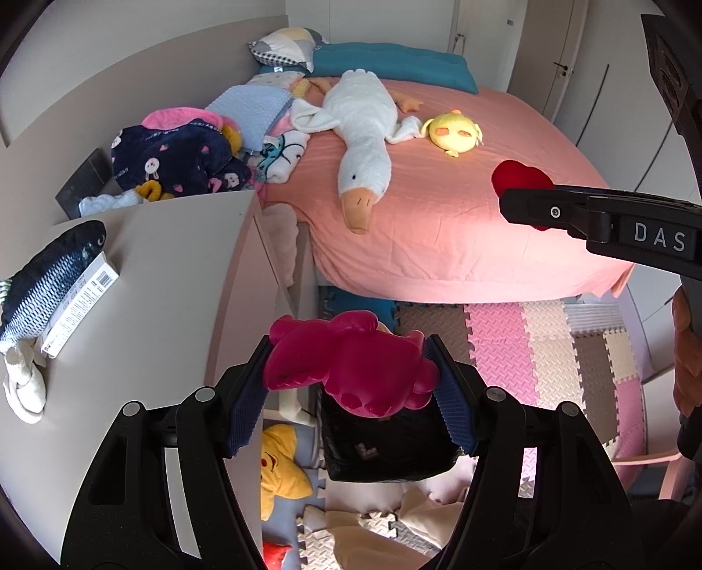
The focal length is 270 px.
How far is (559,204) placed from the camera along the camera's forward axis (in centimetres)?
8.9

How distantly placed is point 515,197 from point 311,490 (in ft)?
3.042

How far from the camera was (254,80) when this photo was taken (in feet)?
3.557

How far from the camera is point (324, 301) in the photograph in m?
1.044

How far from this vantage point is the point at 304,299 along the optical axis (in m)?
0.645

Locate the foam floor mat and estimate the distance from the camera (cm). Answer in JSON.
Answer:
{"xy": [547, 345], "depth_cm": 92.2}

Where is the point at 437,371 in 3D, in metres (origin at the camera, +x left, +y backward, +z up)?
(-0.031, -0.093, -0.034)

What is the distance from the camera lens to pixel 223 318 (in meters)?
0.207

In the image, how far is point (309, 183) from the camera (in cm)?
69.8

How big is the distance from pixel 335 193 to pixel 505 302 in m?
0.851

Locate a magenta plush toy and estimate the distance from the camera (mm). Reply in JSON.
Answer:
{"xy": [351, 368], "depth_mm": 88}

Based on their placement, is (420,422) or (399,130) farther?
(399,130)

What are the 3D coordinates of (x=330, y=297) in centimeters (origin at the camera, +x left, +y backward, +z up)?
(8.8, -105.2, -7.5)

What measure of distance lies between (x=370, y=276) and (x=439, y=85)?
1.412 meters

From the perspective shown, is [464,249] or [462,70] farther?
[462,70]

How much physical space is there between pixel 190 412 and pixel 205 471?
2.2 cm

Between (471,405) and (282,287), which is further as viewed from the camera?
(282,287)

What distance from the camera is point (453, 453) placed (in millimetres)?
555

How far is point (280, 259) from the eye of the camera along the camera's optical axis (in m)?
0.573
